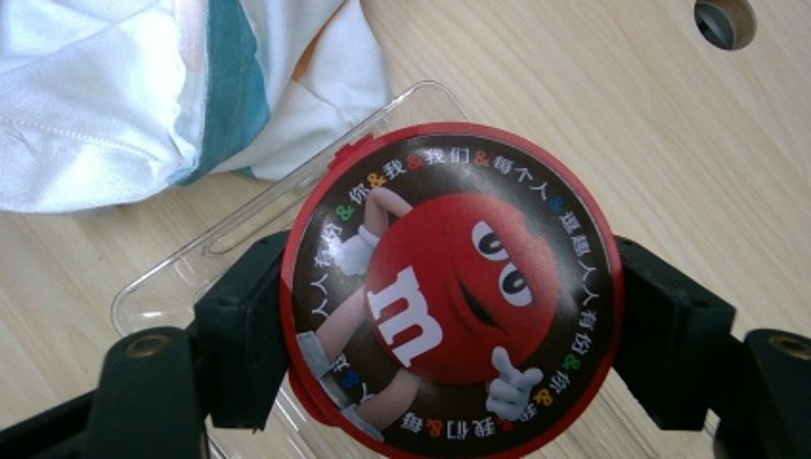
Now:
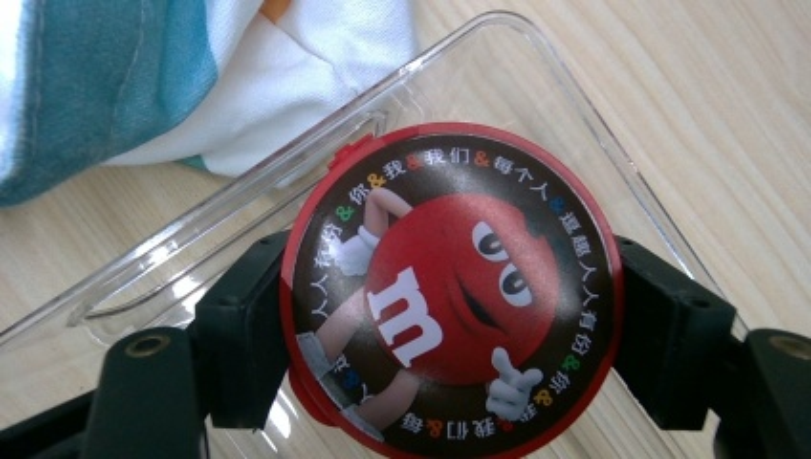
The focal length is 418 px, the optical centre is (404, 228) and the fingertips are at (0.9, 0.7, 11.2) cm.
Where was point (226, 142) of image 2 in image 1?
[268, 157]
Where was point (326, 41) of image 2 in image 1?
[331, 92]
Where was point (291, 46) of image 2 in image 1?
[309, 96]
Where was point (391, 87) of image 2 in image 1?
[375, 119]
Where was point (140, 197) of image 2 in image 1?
[209, 196]
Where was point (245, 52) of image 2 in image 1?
[281, 101]
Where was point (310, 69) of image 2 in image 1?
[321, 110]
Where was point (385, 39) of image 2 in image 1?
[368, 90]
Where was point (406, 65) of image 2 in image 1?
[384, 106]
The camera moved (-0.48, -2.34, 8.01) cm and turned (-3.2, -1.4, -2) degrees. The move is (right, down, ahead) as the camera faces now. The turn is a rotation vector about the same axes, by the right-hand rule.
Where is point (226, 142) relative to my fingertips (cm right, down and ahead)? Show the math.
Match in image 1: (268, 157)
Lens distortion: small
With the camera's turn undone = (268, 157) rotated by (3.2, 1.4, 2) degrees = (281, 129)
Shift in x = 281 - 226 = 55 px
Pixels from centre = 281 - 404 = -123 px
Depth = (focal length · move right - pixels from centre · move ahead) / shift = (418 · (-0.48) - (-123) · 8.01) / 55 = (-200.64 - (-985.23)) / 55 = 784.59 / 55 = 14.3 cm
Right of the camera = (x - centre x) · depth / focal length = (226 - 404) · 14.3 / 418 = -6.1 cm
Down from the camera = (y - centre y) · depth / focal length = (142 - 228) · 14.3 / 418 = -2.9 cm
Offset = (right, down, depth) - fingertips = (-6.1, -2.9, 14.3) - (0.9, 0.7, 11.2) = (-7.0, -3.6, 3.1) cm
Between the fingers? no
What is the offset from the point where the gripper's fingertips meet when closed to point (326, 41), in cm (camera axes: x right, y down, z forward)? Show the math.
Match in image 1: (331, 92)
Lens distortion: small
With the camera's turn undone = (331, 92) rotated by (3.2, 1.4, 2) degrees = (345, 64)
Shift in y = 64 - 41 = 23 px
Pixels from centre = 64 - 228 = -164 px
Depth = (focal length · move down - pixels from centre · move ahead) / shift = (418 · (-2.34) - (-164) · 8.01) / 23 = (-978.12 - (-1313.64)) / 23 = 335.52 / 23 = 14.6 cm
Right of the camera = (x - centre x) · depth / focal length = (326 - 404) · 14.6 / 418 = -2.7 cm
Down from the camera = (y - centre y) · depth / focal length = (41 - 228) · 14.6 / 418 = -6.5 cm
Offset = (right, down, depth) - fingertips = (-2.7, -6.5, 14.6) - (0.9, 0.7, 11.2) = (-3.6, -7.2, 3.4) cm
Between the fingers? no
